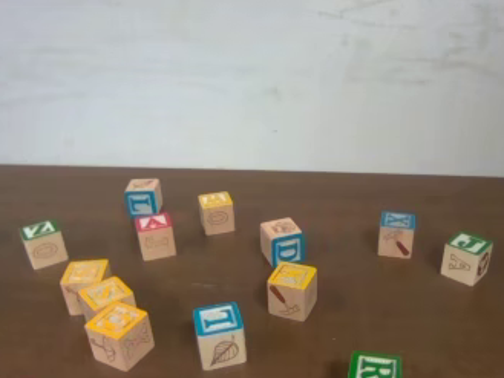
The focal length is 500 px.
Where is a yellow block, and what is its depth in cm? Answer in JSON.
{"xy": [293, 274], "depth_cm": 38.1}
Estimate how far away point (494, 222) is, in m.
0.524
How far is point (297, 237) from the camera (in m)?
0.443
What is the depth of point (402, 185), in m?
0.606
